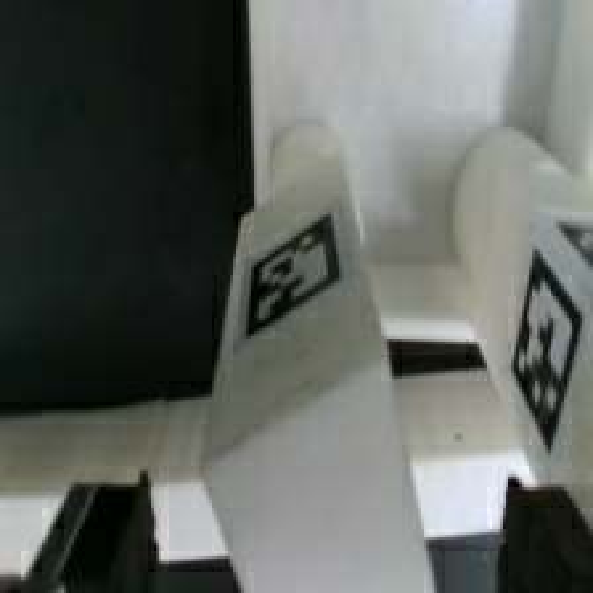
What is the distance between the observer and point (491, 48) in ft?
0.452

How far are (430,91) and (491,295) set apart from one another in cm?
4.3

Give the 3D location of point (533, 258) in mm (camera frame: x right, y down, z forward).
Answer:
(58, -5, 105)

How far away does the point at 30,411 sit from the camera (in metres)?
0.170

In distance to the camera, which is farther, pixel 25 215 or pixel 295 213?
pixel 25 215

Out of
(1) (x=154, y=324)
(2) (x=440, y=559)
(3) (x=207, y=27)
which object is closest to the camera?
(3) (x=207, y=27)

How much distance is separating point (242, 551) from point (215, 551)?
91 mm

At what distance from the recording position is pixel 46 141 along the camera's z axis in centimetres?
14.4

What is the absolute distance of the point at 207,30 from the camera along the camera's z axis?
0.447 ft

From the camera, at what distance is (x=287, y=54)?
13.7cm

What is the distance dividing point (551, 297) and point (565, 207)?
0.063 feet

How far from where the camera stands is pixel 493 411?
0.509 feet

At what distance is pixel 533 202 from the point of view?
0.360 feet

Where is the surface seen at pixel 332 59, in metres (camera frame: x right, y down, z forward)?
(0.010, -0.043, 0.138)

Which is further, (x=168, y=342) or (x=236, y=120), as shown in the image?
(x=168, y=342)

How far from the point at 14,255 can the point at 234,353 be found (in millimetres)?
119

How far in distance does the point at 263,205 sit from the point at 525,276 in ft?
0.233

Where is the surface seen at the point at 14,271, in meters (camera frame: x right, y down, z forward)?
(-0.107, -0.004, 0.156)

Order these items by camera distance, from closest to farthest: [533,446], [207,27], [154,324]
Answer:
[533,446] → [207,27] → [154,324]

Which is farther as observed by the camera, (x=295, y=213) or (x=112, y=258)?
(x=112, y=258)

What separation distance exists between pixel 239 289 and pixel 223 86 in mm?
60

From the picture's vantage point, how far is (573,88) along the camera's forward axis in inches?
5.25

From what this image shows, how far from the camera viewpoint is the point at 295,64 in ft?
0.453
